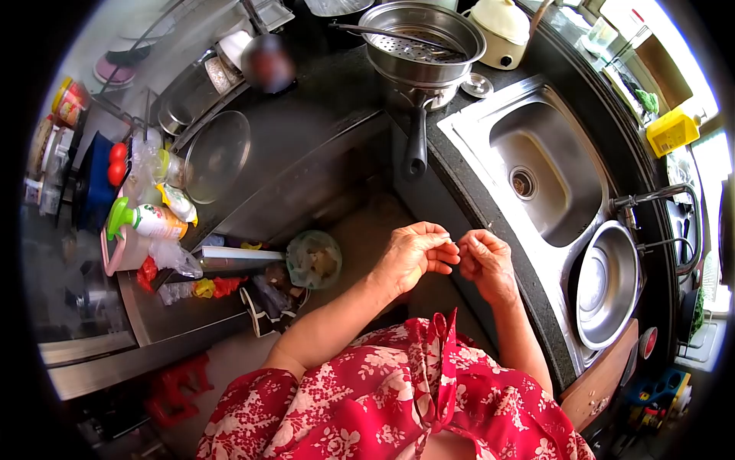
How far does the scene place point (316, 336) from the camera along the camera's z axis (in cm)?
28.2

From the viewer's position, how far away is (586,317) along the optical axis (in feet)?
1.520

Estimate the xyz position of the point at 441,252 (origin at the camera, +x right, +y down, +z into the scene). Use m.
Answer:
(0.091, 0.030, 0.335)

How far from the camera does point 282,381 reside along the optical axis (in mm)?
179

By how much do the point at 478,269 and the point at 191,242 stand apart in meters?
0.629

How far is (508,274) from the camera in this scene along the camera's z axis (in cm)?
29.0

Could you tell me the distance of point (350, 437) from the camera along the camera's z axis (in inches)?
4.72

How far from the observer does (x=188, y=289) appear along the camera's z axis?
624 millimetres

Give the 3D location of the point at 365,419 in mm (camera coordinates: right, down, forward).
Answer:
(-10, 138, 133)

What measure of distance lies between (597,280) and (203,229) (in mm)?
1101

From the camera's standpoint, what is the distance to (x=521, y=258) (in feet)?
1.351

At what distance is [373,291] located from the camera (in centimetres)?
28.8

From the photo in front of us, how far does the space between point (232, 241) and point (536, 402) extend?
0.978 m

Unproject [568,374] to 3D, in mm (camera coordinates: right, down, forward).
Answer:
(501, 374, 378)

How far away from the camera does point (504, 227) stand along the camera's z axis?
0.422 metres

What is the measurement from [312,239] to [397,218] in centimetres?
43.1
